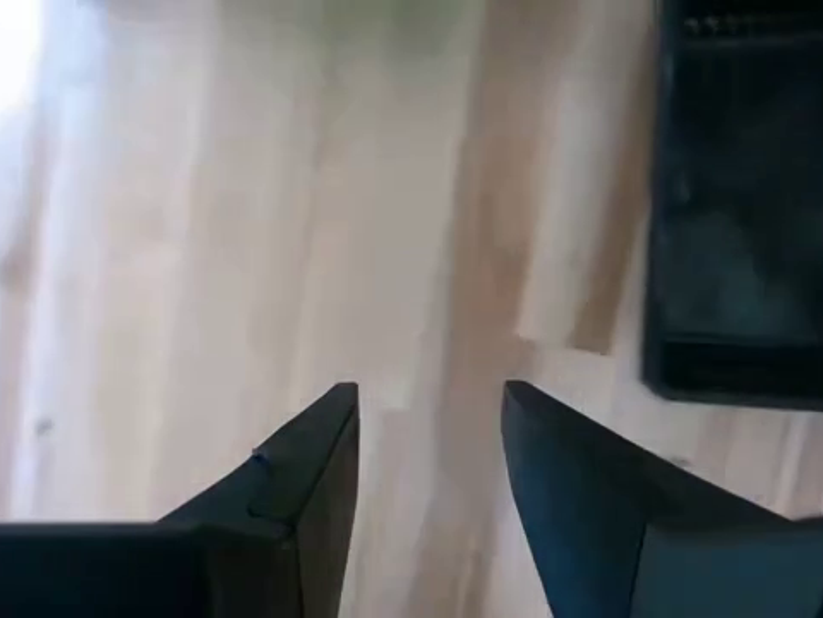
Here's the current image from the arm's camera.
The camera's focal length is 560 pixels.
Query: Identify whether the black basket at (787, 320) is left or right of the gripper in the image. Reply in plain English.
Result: For alignment with the black basket at (787, 320), the direction of travel is right.
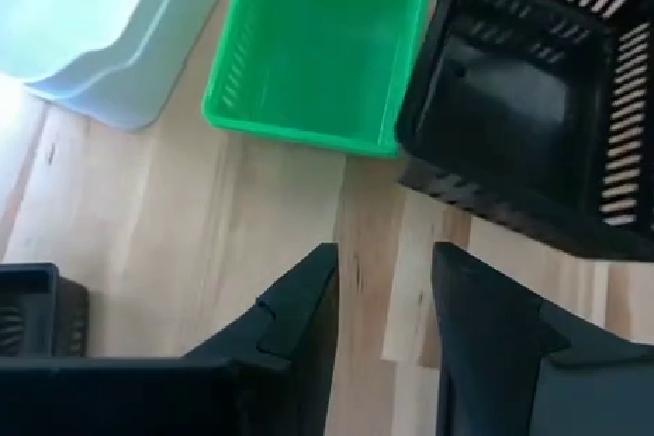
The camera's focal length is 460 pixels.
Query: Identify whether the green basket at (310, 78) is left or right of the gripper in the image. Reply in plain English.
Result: For alignment with the green basket at (310, 78), the direction of travel is left.
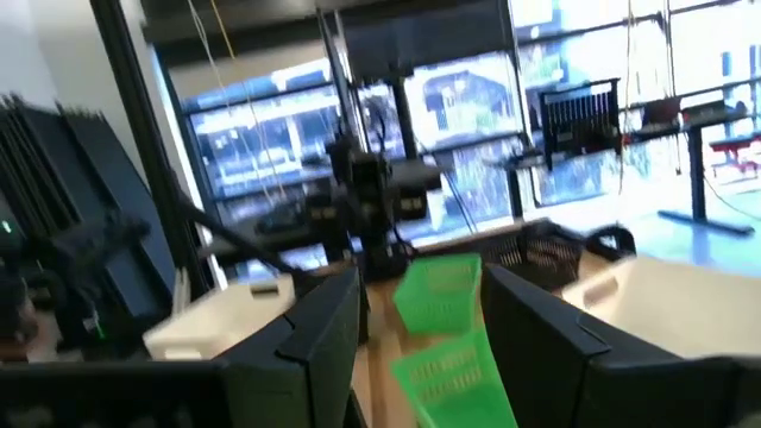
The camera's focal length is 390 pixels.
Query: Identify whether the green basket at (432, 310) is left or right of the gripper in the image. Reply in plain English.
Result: For alignment with the green basket at (432, 310), the direction of travel is right.
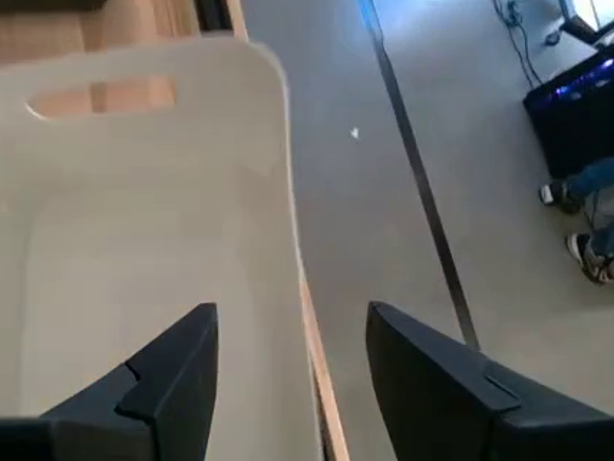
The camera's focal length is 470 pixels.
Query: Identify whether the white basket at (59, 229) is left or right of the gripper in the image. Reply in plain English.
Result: For alignment with the white basket, the direction of travel is left.
